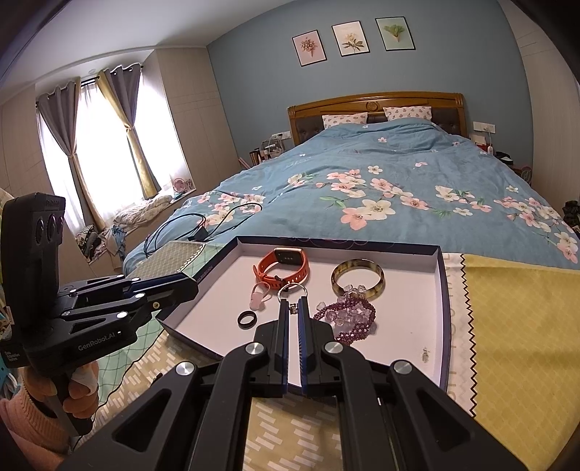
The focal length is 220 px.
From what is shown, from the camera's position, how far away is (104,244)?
1.477m

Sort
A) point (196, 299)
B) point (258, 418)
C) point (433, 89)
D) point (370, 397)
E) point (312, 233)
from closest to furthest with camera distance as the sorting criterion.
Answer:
point (370, 397) < point (258, 418) < point (196, 299) < point (312, 233) < point (433, 89)

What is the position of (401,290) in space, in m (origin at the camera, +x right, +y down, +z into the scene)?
(0.120, 0.042, 0.220)

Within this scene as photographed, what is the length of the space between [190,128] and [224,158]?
617mm

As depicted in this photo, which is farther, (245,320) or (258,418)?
(245,320)

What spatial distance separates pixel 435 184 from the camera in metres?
0.660

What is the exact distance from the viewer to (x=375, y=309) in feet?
0.627

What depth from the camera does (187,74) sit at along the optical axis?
180.9 cm

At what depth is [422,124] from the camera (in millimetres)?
1310

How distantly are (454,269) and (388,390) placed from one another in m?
0.224

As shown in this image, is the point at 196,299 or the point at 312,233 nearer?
the point at 196,299

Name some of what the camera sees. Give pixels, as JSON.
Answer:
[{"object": "metal key ring", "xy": [292, 290]}]

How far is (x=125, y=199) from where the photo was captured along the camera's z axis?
192.6cm

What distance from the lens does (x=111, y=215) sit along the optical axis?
5.940ft

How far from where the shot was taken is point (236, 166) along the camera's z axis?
278.4 cm

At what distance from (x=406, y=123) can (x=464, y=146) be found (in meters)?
0.536

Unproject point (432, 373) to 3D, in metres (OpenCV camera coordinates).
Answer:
(0.115, 0.100, 0.134)

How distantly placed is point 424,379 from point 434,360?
126 millimetres
